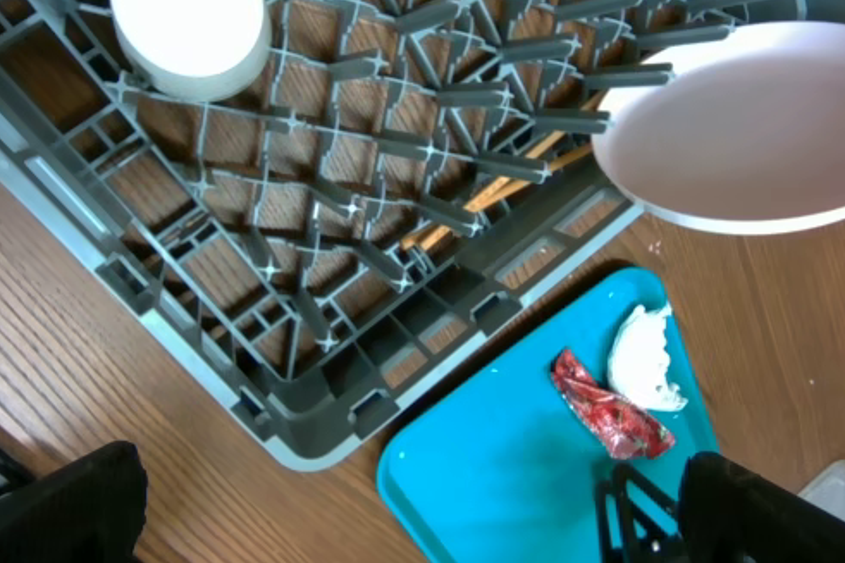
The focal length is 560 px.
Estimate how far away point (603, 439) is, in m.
0.512
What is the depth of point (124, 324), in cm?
35.1
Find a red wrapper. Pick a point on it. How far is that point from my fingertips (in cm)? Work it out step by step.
Where the fingertips would meet: pixel (408, 473), depth ≈ 9.5 cm
Red wrapper: pixel (625, 427), depth ≈ 50.5 cm
Ahead = object depth - fingertip depth = 50.5 - 9.5 = 41.0 cm
Right of the fingertips ≈ 19.2 cm
Down from the fingertips ≈ 10.4 cm
Straight-line distance = √(ahead² + right² + down²) = √(41.0² + 19.2² + 10.4²) = 46.5 cm
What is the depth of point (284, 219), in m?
0.370
